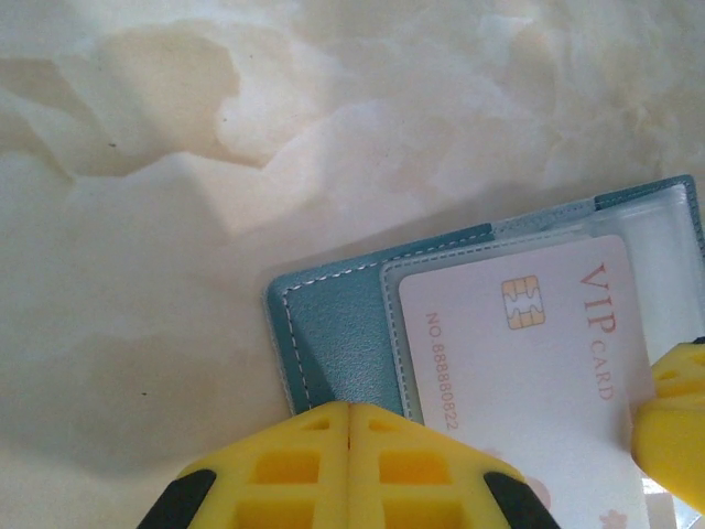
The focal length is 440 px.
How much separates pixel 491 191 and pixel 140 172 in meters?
0.087

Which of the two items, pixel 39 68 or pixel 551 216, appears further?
pixel 551 216

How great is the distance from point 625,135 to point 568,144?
0.031 m

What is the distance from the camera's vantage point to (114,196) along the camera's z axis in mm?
77

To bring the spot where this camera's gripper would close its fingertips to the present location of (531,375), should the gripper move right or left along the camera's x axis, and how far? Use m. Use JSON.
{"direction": "right", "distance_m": 0.042}

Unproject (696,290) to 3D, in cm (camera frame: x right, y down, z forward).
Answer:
(12.1, 0.8, 14.7)

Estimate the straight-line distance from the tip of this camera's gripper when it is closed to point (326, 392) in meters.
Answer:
0.009

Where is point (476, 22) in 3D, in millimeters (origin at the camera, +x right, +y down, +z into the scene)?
(35, -66, 116)

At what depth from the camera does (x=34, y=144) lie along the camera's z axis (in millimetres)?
72

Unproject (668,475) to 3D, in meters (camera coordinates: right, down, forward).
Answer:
(0.067, 0.043, 0.090)

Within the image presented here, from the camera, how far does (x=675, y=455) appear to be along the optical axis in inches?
3.47

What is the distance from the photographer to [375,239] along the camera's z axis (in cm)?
10.2

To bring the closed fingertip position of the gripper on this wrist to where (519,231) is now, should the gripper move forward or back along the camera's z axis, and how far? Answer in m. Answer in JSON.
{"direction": "forward", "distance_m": 0.023}

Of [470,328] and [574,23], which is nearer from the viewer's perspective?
[470,328]

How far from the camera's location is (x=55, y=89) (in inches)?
2.88

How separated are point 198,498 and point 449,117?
3.94 inches

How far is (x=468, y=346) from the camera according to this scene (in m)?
0.099

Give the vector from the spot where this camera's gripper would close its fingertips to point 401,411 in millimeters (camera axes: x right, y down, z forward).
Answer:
(12, -1, 7)

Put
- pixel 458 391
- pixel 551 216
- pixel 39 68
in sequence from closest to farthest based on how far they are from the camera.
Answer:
pixel 39 68 → pixel 458 391 → pixel 551 216

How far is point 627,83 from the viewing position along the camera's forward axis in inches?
5.78

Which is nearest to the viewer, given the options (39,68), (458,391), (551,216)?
(39,68)

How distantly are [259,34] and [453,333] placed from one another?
7.7cm

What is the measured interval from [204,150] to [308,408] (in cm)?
5.7

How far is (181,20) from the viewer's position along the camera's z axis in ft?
0.269

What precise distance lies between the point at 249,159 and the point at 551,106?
0.312ft

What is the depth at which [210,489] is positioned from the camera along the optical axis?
0.192ft

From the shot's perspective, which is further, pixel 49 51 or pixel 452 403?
pixel 452 403
